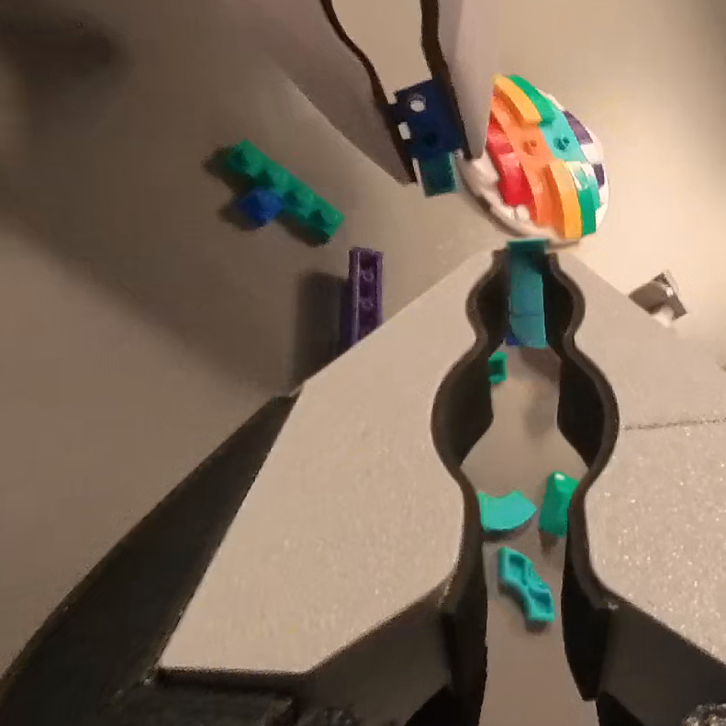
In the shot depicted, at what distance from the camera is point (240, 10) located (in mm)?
148

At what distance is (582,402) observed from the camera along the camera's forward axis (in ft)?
0.324

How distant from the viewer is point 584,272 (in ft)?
0.390

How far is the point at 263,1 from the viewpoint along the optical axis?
0.147m

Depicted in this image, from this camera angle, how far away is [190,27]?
0.207 meters

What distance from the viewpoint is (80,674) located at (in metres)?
0.073

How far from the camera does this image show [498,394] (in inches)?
8.00

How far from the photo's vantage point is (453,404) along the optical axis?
100mm

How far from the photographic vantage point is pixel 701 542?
7.1cm

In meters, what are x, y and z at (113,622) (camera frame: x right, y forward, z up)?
(-0.021, 0.077, -0.024)
